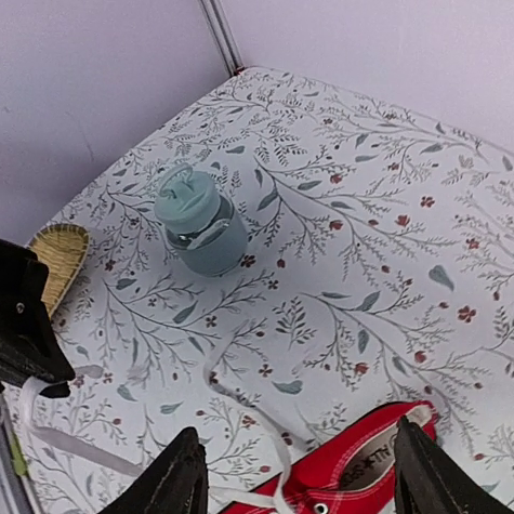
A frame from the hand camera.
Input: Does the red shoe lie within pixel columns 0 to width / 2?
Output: no
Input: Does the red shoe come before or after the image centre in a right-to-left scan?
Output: before
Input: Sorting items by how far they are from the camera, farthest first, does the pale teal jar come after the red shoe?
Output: no
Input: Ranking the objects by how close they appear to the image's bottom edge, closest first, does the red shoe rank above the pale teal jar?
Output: yes
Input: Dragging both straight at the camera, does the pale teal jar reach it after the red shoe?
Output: yes
